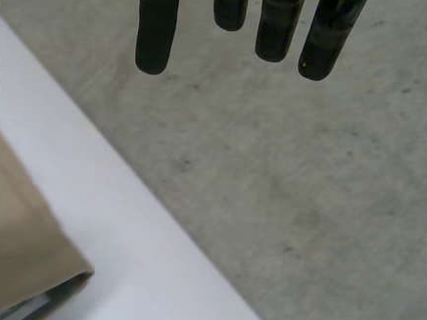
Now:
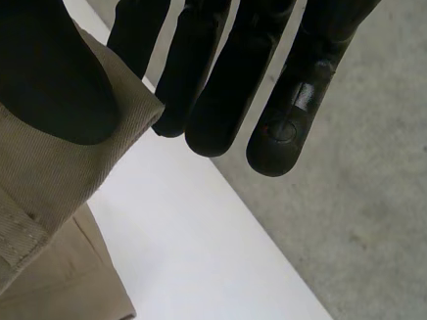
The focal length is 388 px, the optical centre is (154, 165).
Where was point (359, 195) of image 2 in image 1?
[291, 204]
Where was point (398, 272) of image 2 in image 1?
[332, 280]
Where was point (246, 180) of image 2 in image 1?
[176, 195]
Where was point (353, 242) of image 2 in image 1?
[287, 252]
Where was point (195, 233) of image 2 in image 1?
[122, 262]
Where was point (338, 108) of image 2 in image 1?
[264, 115]
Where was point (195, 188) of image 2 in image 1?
[121, 209]
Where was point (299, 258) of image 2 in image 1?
[235, 274]
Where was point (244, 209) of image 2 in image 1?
[176, 227]
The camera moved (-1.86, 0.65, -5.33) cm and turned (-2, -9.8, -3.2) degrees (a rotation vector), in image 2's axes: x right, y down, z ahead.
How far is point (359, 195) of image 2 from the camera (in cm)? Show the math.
Match in image 1: (291, 204)
Lens distortion: small
Corrected for the turn = (291, 204) rotated by (2, 9.8, 3.2) degrees = (368, 203)
Disparity in x = 368 - 359 = 9 px, too small to triangulate
Depth by eye: about 58.4 cm
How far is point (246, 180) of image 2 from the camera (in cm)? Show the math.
Match in image 1: (176, 195)
Lens distortion: small
Corrected for the turn = (176, 195) rotated by (2, 9.8, 3.2) degrees = (242, 185)
Disparity in y = 185 - 180 = 5 px, too small to triangulate
Depth by eye: about 66.5 cm
